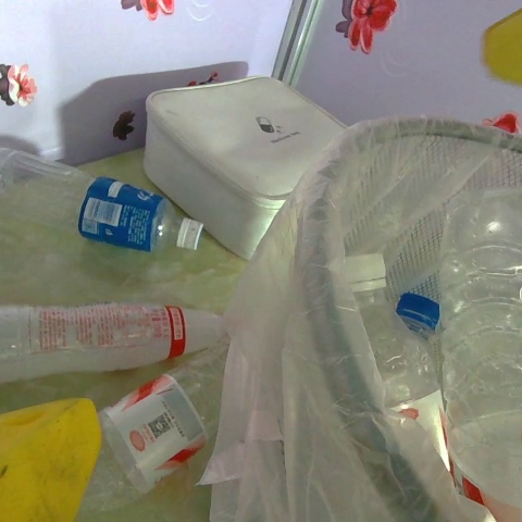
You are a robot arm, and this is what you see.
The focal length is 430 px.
Operator: In the camera image, which side of the white-labelled bottle @ (x=23, y=342), left or right, is the one farther from the gripper?
Robot: left
Operator: If a person described the white-labelled bottle @ (x=23, y=342) as being to the left of the QR-code bottle @ (x=163, y=423) here, did they make an error?
Robot: no
